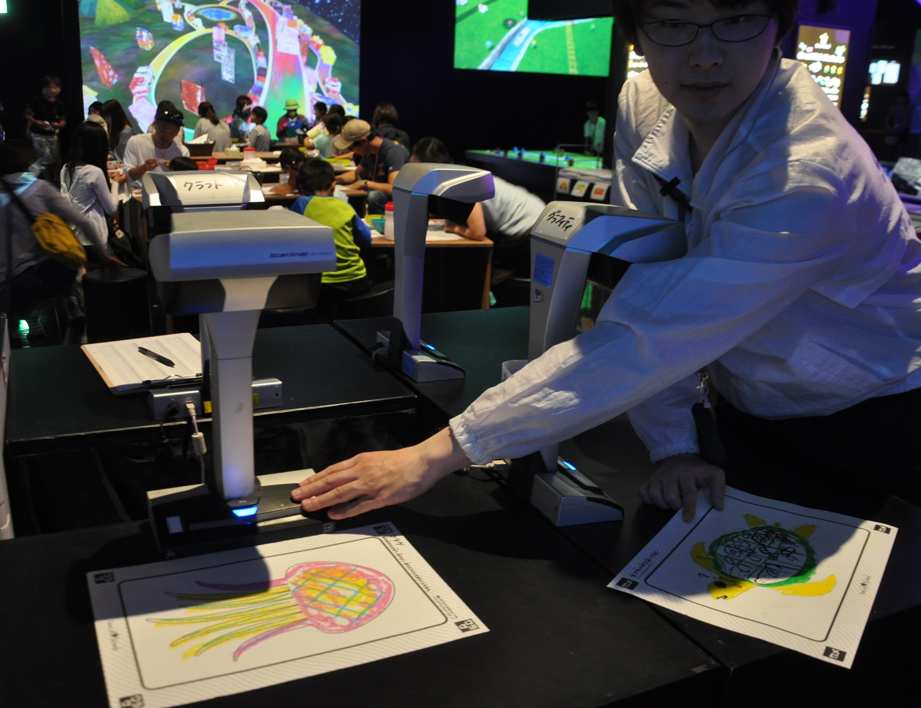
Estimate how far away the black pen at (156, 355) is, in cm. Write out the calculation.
Edges: (138, 347), (174, 365)
True span parallel to the image plane ≈ 7.8 cm
Span in pixels = √((174 − 138)² + (365 − 347)²) = 40 px
Focal length ≈ 780 px
Distance from the camera = focal length × true span / span in pixels = 780 × 7.8 / 40 = 152.1 cm
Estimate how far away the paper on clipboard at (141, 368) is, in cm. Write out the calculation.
Edges: (87, 357), (200, 343)
True span parallel to the image plane ≈ 21.5 cm
Span in pixels = √((200 − 87)² + (357 − 343)²) = 114 px
Distance from the camera = focal length × true span / span in pixels = 780 × 21.5 / 114 = 147.1 cm
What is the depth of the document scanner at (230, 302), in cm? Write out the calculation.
Edges: (240, 210), (237, 546)
True span parallel to the image plane ≈ 34.9 cm
Span in pixels = √((240 − 237)² + (546 − 210)²) = 336 px
Distance from the camera = focal length × true span / span in pixels = 780 × 34.9 / 336 = 81.0 cm
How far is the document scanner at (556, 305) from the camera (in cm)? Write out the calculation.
Edges: (623, 207), (547, 519)
True span parallel to the image plane ≈ 39.3 cm
Span in pixels = √((623 − 547)² + (519 − 207)²) = 321 px
Distance from the camera = focal length × true span / span in pixels = 780 × 39.3 / 321 = 95.5 cm
